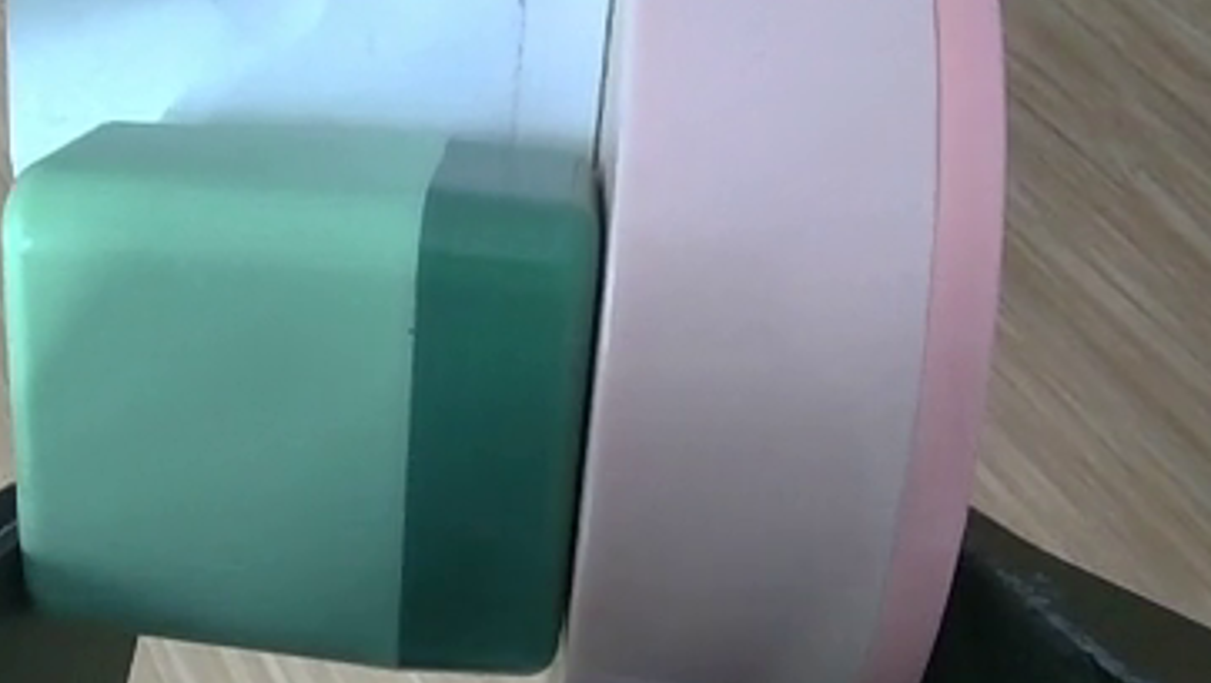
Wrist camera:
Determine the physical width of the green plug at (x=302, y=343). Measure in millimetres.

It measures about 46 mm.

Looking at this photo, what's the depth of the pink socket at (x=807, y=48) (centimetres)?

Looks like 9.7 cm.

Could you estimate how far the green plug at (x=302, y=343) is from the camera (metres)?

About 0.100 m from the camera.

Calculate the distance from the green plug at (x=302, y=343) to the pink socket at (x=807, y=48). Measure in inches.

~1.7 in

